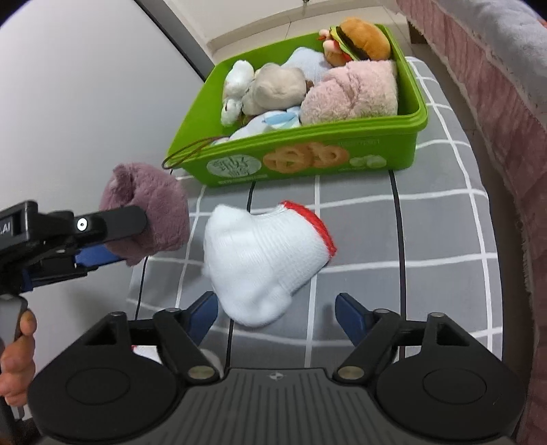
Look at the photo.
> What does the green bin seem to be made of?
It seems to be made of plastic.
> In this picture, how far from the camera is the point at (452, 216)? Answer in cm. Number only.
16.7
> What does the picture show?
A black gripper holds a fuzzy mauve item over a grey checked surface, near a white item with a red edge and a green bin of soft toys.
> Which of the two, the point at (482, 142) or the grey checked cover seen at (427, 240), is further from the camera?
point at (482, 142)
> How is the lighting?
Bright and fairly even.
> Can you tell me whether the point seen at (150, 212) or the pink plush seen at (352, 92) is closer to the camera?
point seen at (150, 212)
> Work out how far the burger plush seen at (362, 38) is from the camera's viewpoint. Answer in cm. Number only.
19.1
